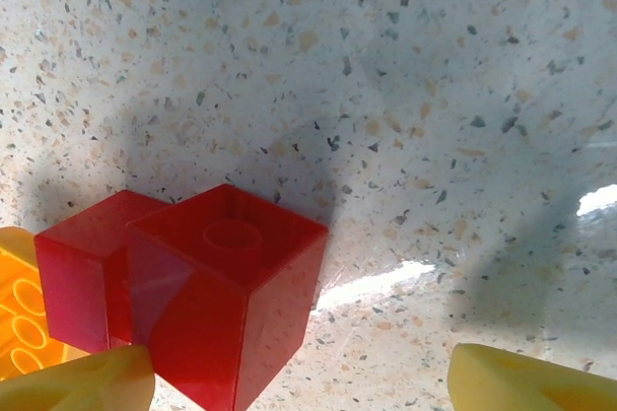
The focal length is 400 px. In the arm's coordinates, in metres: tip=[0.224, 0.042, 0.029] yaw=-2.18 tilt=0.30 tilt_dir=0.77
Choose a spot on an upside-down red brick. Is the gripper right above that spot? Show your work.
Upside-down red brick: at (231, 293)
Where the gripper would land: (313, 329)
Offset right in the image ≈ -0.009 m
Offset up in the image ≈ 0.027 m
Image right, in the arm's axes = (cos(yaw), sin(yaw)) = (cos(-2.18), sin(-2.18)) = (-0.572, -0.820)
Image up, in the arm's axes = (-sin(yaw), cos(yaw)) = (0.820, -0.572)
Move = offset right × image right + offset up × image up = -0.009 × (-0.572, -0.820) + 0.027 × (0.820, -0.572) = (0.027, -0.008) m
Target = tip + move = (0.224, 0.042) + (0.027, -0.008) = (0.251, 0.034) m
Length of the move = √(0.027² + (-0.008)²) = 0.028 m
Lined up (within 0.02 m)? 0.028 ≥ 0.02, so no
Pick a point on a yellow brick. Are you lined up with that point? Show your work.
Yellow brick: at (8, 303)
Where the gripper would land: (313, 329)
Offset right in the image ≈ -0.098 m
Offset up in the image ≈ -0.005 m (measured parallel to the ground, though from here the point appears above the landing spot)
Image right, in the arm's axes = (cos(yaw), sin(yaw)) = (cos(-2.18), sin(-2.18)) = (-0.572, -0.820)
Image up, in the arm's axes = (-sin(yaw), cos(yaw)) = (0.820, -0.572)
Move = offset right × image right + offset up × image up = -0.098 × (-0.572, -0.820) + (-0.005) × (0.820, -0.572) = (0.052, 0.083) m
Target = tip + move = (0.224, 0.042) + (0.052, 0.083) = (0.276, 0.125) m
Length of the move = √(0.052² + 0.083²) = 0.098 m
Lined up (within 0.02 m)? 0.098 ≥ 0.02, so no
